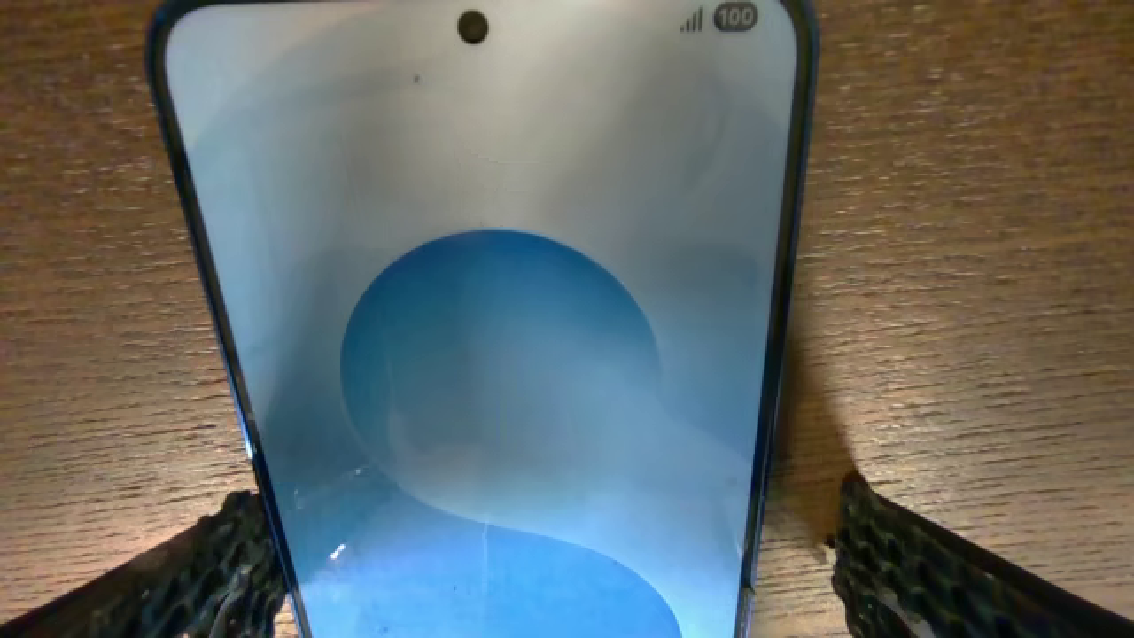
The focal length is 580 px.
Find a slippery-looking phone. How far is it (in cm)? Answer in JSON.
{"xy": [489, 178], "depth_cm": 7.6}
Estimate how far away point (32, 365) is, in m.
0.092
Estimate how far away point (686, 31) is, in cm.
7.1
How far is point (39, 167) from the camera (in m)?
0.081
